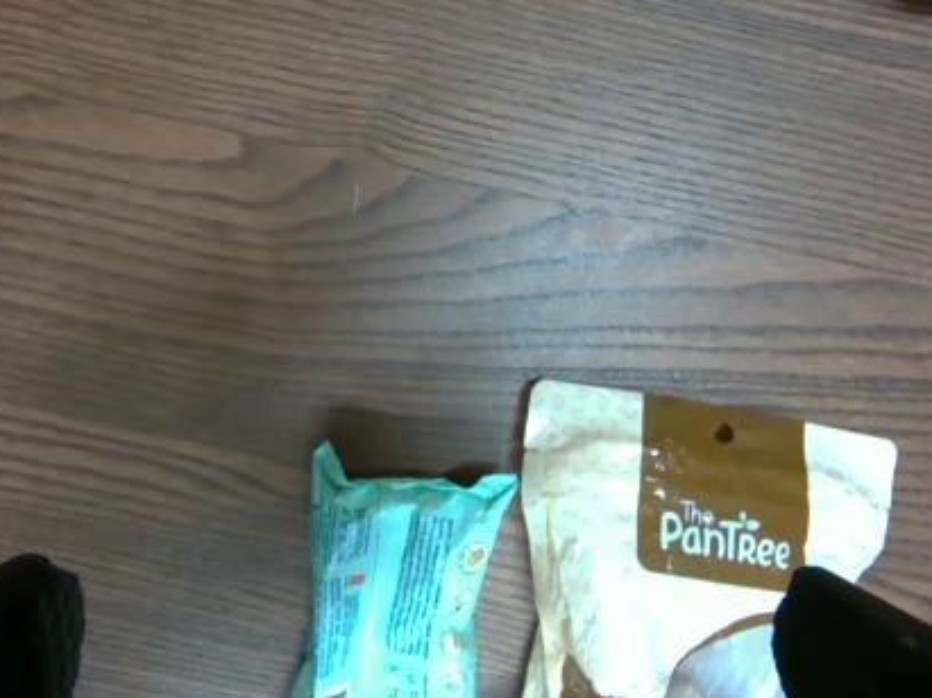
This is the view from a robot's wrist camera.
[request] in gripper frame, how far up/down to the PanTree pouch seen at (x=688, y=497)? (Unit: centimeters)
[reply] The gripper's vertical error to the PanTree pouch seen at (x=688, y=497), expressed in its own frame, is 10.1 cm down.
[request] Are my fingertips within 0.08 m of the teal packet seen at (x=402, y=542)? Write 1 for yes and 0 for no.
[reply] 0
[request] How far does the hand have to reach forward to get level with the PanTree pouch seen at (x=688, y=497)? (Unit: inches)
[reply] Roughly 5.9 in.
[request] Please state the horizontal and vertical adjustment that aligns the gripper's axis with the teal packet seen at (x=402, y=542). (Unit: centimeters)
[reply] To center the teal packet seen at (x=402, y=542) on the tool axis, the gripper moves 0.7 cm left and 11.2 cm down.
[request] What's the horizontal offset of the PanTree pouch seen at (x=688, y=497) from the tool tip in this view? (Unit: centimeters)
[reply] For the PanTree pouch seen at (x=688, y=497): 10.0 cm right.
